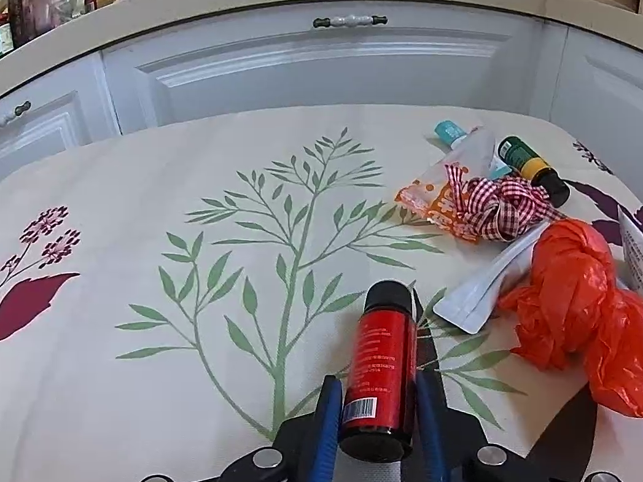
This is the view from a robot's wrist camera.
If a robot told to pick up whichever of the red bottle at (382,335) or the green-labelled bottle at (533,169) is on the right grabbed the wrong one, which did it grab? the red bottle
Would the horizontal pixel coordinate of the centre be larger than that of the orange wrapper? no
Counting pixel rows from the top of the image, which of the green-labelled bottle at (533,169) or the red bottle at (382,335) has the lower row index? the green-labelled bottle
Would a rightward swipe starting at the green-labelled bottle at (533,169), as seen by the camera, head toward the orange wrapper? no
